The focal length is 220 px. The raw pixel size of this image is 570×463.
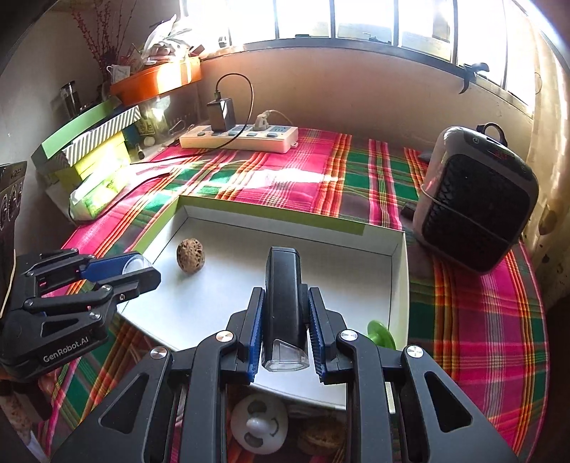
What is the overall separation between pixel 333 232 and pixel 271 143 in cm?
22.8

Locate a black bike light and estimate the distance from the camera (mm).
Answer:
(284, 306), 102 mm

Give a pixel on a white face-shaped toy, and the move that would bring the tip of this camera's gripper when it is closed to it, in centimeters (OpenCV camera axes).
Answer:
[258, 424], offset (-1.5, 7.1, -3.6)

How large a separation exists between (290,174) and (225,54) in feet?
1.508

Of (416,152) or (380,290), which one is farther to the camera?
(416,152)

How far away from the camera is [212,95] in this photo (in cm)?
50.7

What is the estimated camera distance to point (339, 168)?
12.40 inches

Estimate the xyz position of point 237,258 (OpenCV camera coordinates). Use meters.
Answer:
(-0.044, 0.019, 0.207)

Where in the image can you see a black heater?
[477,206]

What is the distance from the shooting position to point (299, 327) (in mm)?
96

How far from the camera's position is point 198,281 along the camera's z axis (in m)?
0.191

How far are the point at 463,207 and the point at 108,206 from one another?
493 millimetres

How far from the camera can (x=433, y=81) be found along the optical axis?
28.6 centimetres

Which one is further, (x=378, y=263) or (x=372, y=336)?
(x=378, y=263)

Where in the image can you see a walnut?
[321,440]

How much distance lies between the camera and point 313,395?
0.123 metres

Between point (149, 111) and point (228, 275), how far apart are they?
50.9 cm

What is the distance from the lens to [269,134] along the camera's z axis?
350mm

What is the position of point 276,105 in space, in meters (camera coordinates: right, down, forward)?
(-0.017, -0.338, 0.482)

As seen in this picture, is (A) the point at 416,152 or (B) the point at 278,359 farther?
(A) the point at 416,152

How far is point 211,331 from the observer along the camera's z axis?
0.159 meters
